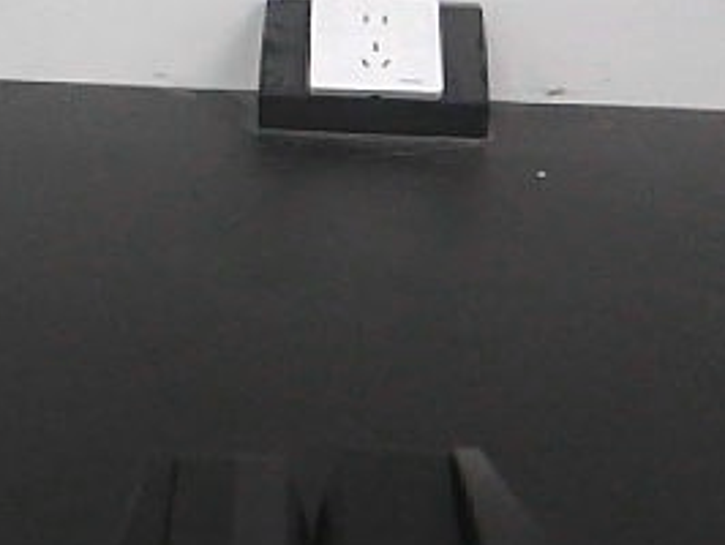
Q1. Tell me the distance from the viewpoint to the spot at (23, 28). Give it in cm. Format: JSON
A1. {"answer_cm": 90.0}

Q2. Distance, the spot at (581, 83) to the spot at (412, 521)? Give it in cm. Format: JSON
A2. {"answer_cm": 85.6}

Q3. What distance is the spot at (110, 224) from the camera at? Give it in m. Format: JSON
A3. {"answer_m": 0.680}

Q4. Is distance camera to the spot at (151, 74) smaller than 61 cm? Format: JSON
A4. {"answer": false}

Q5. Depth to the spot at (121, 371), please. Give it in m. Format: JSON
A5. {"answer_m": 0.540}

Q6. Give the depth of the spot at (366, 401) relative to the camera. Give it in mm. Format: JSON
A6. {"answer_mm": 530}

